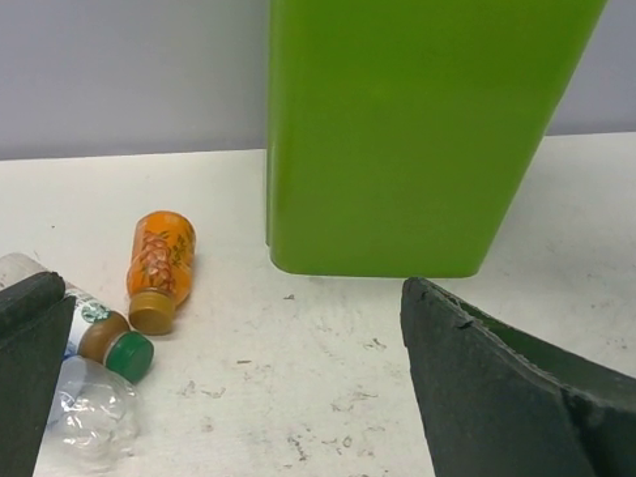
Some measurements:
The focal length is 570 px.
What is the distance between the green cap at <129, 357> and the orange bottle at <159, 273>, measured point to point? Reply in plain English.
From the green cap at <129, 357> to the orange bottle at <159, 273> it is 8.5 centimetres.
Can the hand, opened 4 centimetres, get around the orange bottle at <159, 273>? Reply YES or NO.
NO.
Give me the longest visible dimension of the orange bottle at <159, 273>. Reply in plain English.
Based on the photo, the length of the orange bottle at <159, 273> is estimated at 12.3 centimetres.
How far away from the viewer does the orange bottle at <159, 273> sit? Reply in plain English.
In camera coordinates, the orange bottle at <159, 273> has a depth of 51.3 centimetres.
